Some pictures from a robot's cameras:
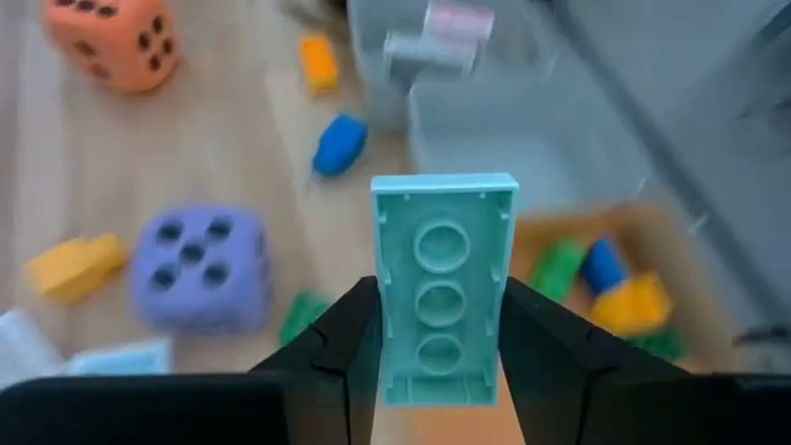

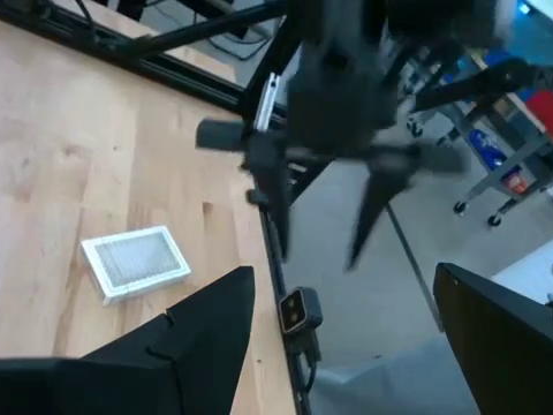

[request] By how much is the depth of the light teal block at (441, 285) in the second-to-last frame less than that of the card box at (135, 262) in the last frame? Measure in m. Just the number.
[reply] 0.284
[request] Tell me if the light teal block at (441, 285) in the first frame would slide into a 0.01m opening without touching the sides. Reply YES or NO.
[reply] NO
